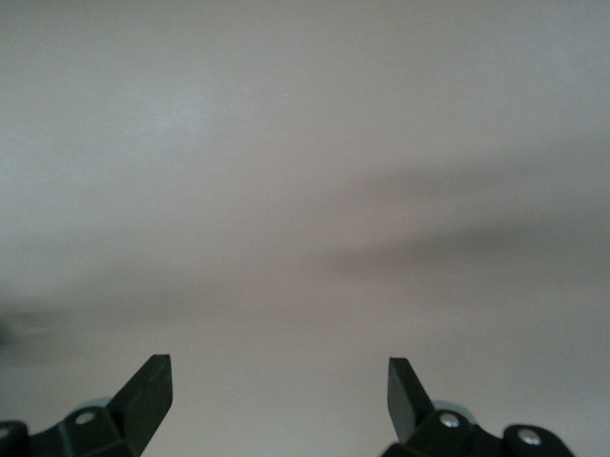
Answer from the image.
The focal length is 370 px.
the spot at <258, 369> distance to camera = 484 millimetres
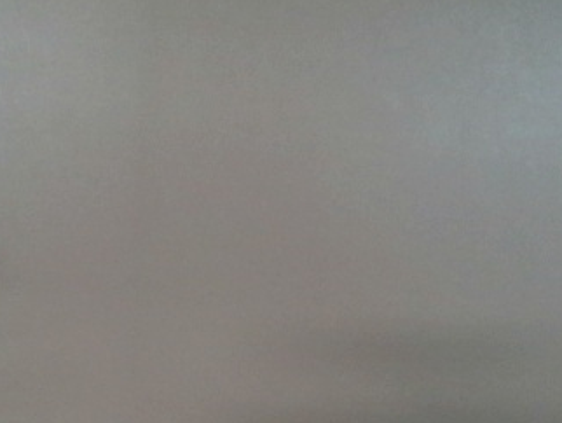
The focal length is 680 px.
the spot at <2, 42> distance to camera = 539 millimetres
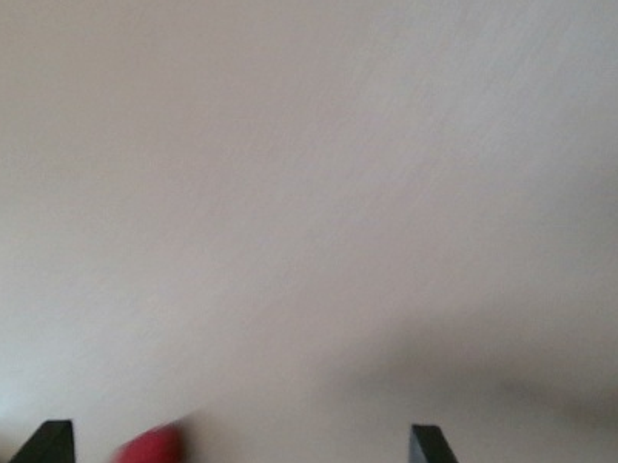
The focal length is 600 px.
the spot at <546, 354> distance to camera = 183 millimetres
